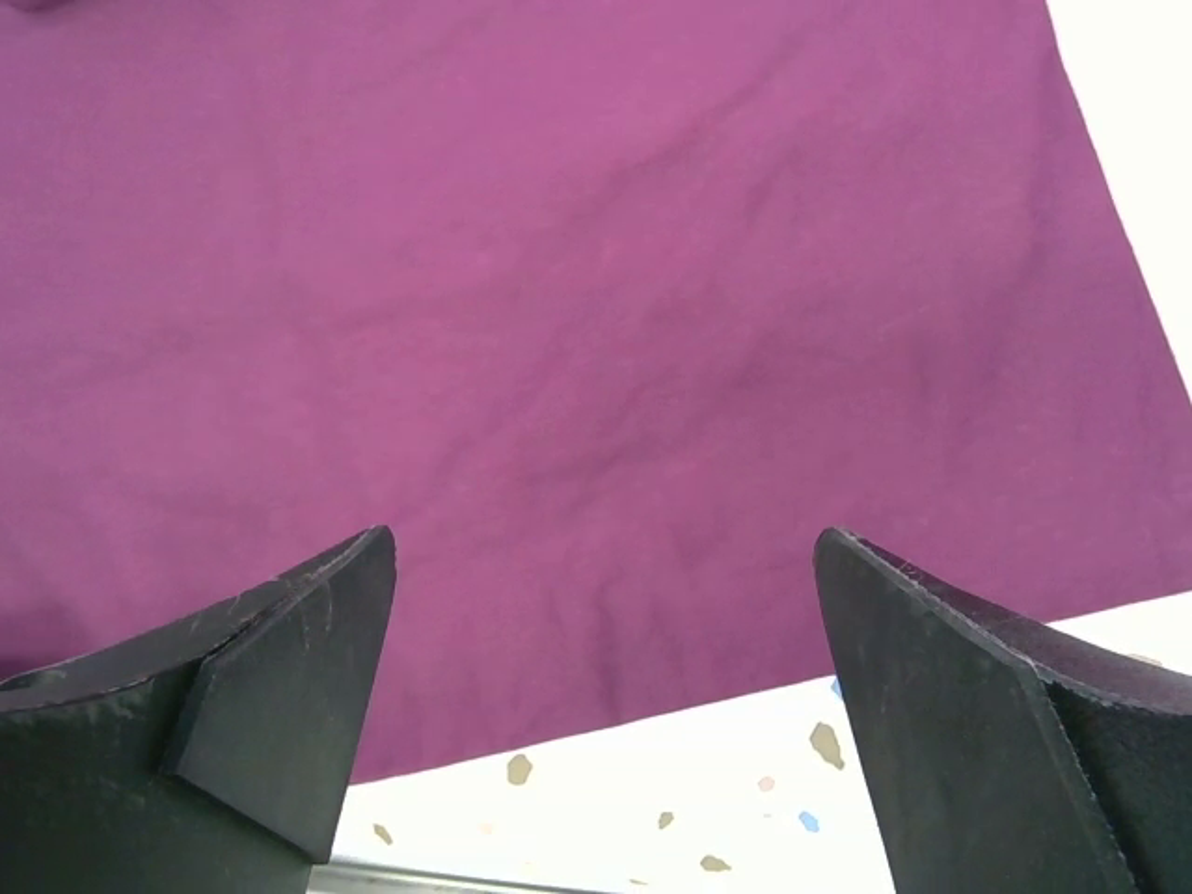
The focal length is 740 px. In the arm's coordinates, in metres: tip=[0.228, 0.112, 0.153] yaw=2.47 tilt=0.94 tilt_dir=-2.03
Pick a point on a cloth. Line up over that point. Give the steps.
Cloth: at (615, 297)
Where the gripper would land: (708, 516)
Gap right in the image ≈ -0.036 m
Gap up in the image ≈ 0.087 m
Image right, in the arm's axes = (cos(yaw), sin(yaw)) = (cos(2.47), sin(2.47)) = (-0.783, 0.622)
Image up, in the arm's axes = (-sin(yaw), cos(yaw)) = (-0.622, -0.783)
Move = gap right * image right + gap up * image up = -0.036 * (-0.783, 0.622) + 0.087 * (-0.622, -0.783) = (-0.026, -0.091) m
Target = tip + move = (0.228, 0.112) + (-0.026, -0.091) = (0.202, 0.021) m
Distance to move = sqrt((-0.026)^2 + (-0.091)^2) = 0.095 m
Already lined up (within 0.02 m)? 0.095 >= 0.02, so no
